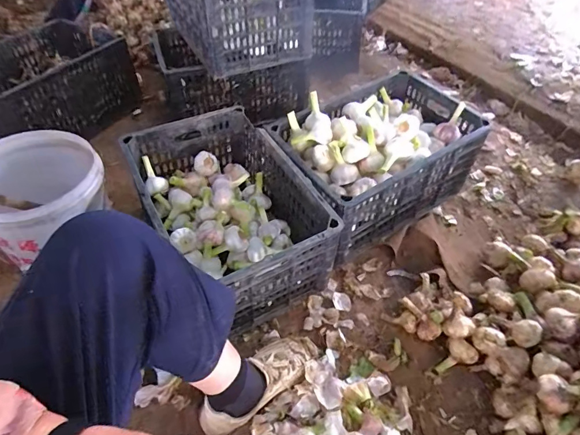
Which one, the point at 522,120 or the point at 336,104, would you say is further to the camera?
the point at 522,120

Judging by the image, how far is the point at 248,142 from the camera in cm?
94.2

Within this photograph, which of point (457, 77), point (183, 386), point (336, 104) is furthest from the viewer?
point (457, 77)

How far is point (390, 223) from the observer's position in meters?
0.90

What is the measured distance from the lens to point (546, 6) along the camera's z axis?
1767mm

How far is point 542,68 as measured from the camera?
4.337ft

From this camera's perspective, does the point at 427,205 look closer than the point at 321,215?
No

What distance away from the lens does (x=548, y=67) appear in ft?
4.35

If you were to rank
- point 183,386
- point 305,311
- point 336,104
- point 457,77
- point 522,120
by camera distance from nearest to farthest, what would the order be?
1. point 183,386
2. point 305,311
3. point 336,104
4. point 522,120
5. point 457,77

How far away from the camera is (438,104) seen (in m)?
0.99

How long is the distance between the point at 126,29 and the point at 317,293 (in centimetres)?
120.8

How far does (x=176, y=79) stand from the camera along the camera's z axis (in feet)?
3.32

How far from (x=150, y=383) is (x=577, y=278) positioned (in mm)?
870

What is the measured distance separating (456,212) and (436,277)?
0.834ft

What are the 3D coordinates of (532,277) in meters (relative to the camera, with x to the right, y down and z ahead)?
(0.496, 0.123, 0.757)

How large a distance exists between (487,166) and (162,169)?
912 mm

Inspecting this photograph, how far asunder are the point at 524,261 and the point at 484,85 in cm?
80.8

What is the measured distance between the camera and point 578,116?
45.34 inches

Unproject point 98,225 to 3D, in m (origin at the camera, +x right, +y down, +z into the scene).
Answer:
(-0.208, 0.009, 0.404)

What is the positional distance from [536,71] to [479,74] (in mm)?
186

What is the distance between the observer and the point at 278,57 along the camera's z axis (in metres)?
1.02

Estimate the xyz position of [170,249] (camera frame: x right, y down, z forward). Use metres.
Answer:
(-0.140, 0.038, 0.435)

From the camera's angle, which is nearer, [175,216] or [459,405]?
[459,405]
